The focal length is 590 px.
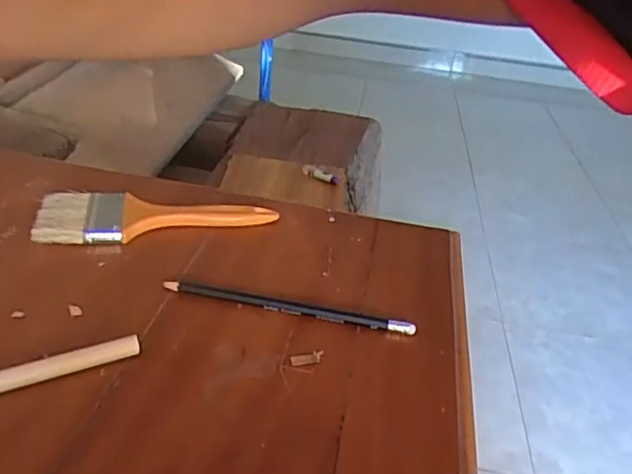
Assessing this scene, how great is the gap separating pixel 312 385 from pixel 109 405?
11.6 centimetres

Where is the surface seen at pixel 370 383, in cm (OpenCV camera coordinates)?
(3.3, 9.0, 36.5)

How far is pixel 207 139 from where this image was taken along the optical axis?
4.557 feet

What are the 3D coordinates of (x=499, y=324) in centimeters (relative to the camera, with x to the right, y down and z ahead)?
(47.9, 23.0, 155.9)

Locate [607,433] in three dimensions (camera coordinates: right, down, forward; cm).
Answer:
(62.1, 41.9, 127.5)

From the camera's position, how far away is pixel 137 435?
1.023 ft

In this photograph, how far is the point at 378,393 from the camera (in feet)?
1.173

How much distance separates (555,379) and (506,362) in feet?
0.370

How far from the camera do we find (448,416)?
1.145ft

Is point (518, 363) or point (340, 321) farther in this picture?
point (518, 363)

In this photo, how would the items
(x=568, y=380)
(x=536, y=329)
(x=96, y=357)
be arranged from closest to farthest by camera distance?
(x=96, y=357)
(x=568, y=380)
(x=536, y=329)

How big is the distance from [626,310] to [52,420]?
1.690 metres

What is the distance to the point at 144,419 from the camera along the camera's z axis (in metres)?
0.320

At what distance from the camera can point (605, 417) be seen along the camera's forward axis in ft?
4.296

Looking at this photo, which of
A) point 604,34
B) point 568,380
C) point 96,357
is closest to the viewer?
point 604,34

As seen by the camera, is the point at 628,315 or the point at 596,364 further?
the point at 628,315

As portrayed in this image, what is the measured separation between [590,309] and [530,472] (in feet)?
2.171

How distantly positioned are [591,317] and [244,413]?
1.528 m

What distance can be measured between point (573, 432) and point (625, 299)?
62.0cm

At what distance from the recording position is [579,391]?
4.517 ft

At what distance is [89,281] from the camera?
0.421m

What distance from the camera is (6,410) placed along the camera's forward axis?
318 mm

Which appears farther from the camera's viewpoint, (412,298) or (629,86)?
(412,298)
